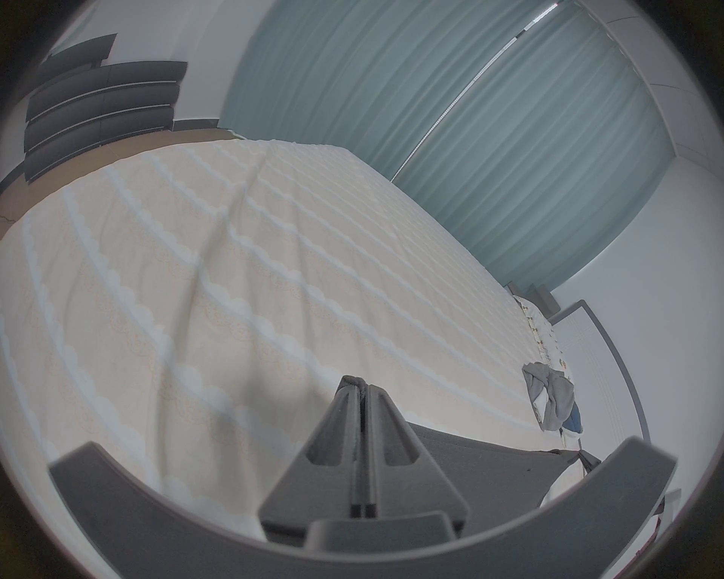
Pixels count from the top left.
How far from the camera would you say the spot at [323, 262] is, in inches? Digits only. 11.0
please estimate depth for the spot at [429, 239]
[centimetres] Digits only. 69.0
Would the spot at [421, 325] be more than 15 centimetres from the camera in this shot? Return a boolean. True
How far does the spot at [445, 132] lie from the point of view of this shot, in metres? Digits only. 0.965
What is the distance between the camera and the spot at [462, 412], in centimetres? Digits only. 25.2
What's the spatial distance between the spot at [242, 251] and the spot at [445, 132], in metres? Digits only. 1.387
